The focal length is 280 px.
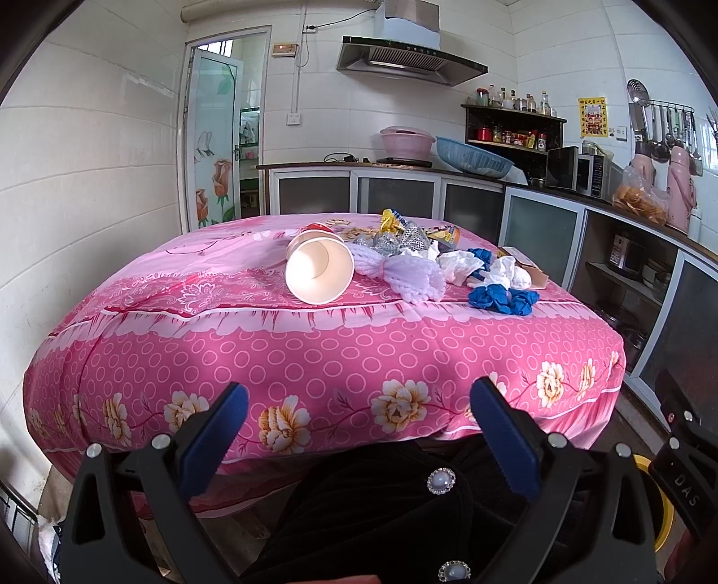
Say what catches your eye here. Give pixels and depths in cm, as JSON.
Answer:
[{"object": "pink tablecloth", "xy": [313, 359], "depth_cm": 21.1}]

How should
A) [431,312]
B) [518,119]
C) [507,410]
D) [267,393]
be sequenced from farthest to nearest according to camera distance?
1. [518,119]
2. [431,312]
3. [267,393]
4. [507,410]

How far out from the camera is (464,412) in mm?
210

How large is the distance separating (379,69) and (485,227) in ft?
4.408

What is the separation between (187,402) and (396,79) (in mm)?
2212

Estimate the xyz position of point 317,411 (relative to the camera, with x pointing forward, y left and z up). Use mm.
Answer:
(189, 30, -76)

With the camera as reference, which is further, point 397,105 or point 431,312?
point 397,105

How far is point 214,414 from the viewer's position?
7.9cm

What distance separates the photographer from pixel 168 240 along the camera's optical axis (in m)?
1.585

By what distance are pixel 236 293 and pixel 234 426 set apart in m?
0.243

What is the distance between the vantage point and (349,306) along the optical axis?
292 mm

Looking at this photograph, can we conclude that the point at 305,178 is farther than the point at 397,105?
No

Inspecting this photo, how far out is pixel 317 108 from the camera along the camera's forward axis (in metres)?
1.539

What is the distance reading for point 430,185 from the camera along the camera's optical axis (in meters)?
1.372

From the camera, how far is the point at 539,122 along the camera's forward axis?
139.5 cm

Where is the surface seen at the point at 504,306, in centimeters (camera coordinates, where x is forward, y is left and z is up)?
(28.9, -16.9, -0.1)

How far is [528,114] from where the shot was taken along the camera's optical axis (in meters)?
1.380

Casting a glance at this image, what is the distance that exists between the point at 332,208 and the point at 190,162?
1.315 m
